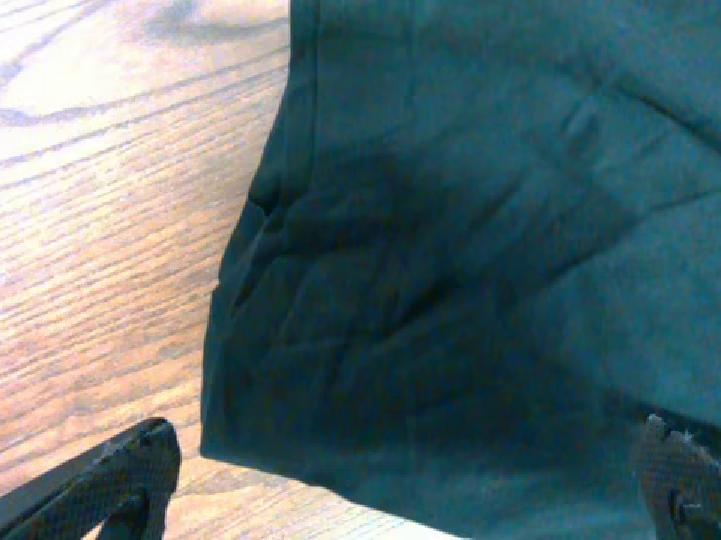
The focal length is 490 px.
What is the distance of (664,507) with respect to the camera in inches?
3.17

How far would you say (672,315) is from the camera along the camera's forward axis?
199 mm

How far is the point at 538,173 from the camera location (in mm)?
227

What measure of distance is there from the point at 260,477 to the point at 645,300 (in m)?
0.187

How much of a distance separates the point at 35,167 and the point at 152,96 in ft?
0.236

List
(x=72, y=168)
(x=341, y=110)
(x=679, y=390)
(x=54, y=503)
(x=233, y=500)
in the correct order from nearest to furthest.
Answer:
(x=54, y=503)
(x=679, y=390)
(x=233, y=500)
(x=341, y=110)
(x=72, y=168)

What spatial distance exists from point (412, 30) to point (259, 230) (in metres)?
0.132

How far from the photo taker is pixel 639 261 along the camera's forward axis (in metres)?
0.207

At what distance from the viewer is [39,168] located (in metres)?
0.276

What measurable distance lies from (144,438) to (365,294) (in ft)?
0.448

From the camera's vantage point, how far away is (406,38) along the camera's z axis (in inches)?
10.00

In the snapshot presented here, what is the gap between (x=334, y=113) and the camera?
24.9 cm

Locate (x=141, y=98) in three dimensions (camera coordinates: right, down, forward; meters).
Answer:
(-0.118, -0.093, 0.276)

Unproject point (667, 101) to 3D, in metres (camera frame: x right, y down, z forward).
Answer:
(0.148, -0.082, 0.220)

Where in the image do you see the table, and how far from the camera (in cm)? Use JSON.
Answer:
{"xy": [59, 225], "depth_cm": 26.6}

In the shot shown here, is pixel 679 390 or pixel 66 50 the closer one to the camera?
pixel 679 390

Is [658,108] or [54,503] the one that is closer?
[54,503]

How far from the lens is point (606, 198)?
21.6 cm
